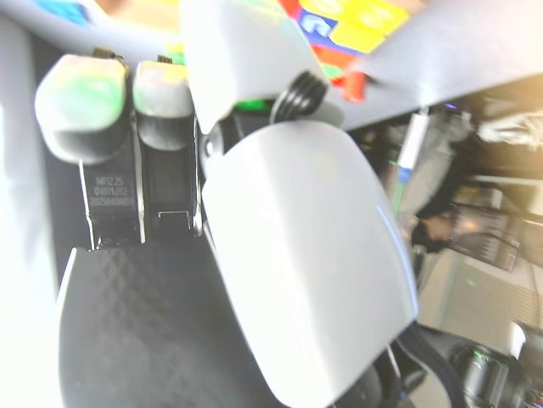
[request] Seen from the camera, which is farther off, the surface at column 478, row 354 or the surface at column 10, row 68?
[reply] The surface at column 478, row 354.
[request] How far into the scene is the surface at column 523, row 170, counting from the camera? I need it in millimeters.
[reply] 1180 mm.
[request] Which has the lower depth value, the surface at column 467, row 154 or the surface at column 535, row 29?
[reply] The surface at column 535, row 29.
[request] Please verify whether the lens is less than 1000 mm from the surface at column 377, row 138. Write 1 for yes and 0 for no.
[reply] 0
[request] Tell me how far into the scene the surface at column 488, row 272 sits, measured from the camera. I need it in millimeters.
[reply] 1703 mm.
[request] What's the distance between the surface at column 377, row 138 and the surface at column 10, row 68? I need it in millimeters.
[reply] 1422 mm.
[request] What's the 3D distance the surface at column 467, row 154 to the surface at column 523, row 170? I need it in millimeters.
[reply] 263 mm.
